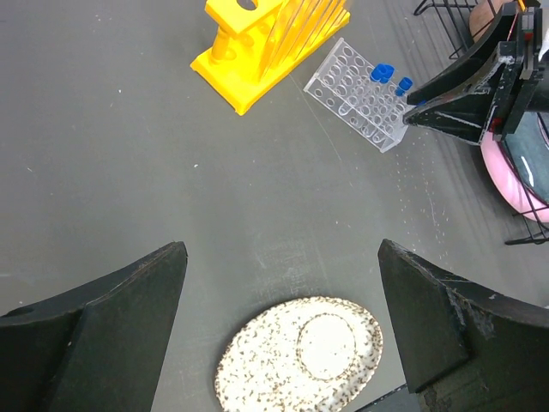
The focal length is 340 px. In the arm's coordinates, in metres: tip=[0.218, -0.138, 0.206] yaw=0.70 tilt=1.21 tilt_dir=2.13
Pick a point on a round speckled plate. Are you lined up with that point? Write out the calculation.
Round speckled plate: pixel (307, 355)
Going straight down, the gripper lands at: (211, 285)
Offset right in the picture ≈ 0.099 m
Offset up in the picture ≈ -0.066 m
Picture right, in the arm's axes = (cos(yaw), sin(yaw)) = (cos(0.70), sin(0.70)) = (0.765, 0.644)
Picture up, in the arm's axes = (-sin(yaw), cos(yaw)) = (-0.644, 0.765)
Move = offset right × picture right + offset up × picture up = 0.099 × (0.765, 0.644) + (-0.066) × (-0.644, 0.765) = (0.118, 0.013) m
New position = tip + move = (0.218, -0.138) + (0.118, 0.013) = (0.336, -0.125) m
Distance to move = √(0.118² + 0.013²) = 0.119 m
Lined up (within 0.02 m)? 0.119 ≥ 0.02, so no
